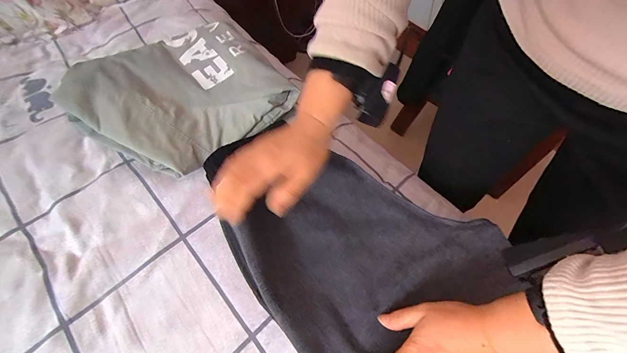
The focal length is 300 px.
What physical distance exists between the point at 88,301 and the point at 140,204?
0.420ft

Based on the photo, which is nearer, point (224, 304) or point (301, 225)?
point (224, 304)

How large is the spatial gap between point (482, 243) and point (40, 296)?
0.535 metres

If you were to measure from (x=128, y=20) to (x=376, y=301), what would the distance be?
75.1cm

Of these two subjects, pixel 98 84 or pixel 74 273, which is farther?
pixel 98 84

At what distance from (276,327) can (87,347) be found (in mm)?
201

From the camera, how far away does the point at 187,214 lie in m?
0.413

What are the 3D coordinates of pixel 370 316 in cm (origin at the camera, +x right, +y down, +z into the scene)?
(6.6, 16.1, 34.5)

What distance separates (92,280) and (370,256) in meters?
0.335

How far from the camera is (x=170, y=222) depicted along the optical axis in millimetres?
403

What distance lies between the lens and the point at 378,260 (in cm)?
38.5

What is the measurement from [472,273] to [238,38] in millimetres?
543

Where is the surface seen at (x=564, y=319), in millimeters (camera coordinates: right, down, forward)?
(177, 101, 211)

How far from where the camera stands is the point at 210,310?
0.349m

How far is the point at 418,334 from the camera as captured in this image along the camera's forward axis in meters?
0.301

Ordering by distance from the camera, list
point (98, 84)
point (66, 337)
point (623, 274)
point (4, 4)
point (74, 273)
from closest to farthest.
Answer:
point (623, 274) → point (66, 337) → point (74, 273) → point (98, 84) → point (4, 4)

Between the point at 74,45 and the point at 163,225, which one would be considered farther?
the point at 74,45

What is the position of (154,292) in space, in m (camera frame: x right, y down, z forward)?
(-0.188, 0.137, 0.354)

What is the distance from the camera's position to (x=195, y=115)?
18.82 inches

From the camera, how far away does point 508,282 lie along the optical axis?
36.3 cm

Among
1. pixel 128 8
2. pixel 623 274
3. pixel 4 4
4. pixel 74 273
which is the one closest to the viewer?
pixel 623 274

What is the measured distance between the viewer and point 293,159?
0.311 metres

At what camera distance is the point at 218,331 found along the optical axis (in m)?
0.338
